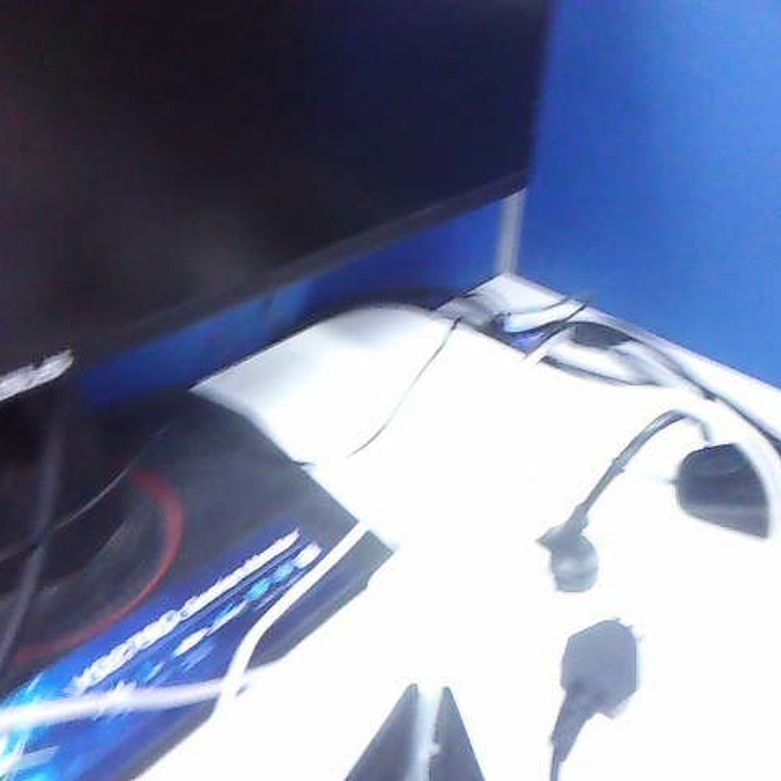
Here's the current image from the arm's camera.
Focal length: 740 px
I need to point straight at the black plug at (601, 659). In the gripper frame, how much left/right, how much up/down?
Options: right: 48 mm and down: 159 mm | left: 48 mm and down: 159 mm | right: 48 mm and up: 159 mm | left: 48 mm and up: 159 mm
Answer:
right: 48 mm and down: 159 mm
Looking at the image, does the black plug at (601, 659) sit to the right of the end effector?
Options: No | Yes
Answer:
Yes
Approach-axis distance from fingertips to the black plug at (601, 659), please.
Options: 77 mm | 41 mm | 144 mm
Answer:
144 mm
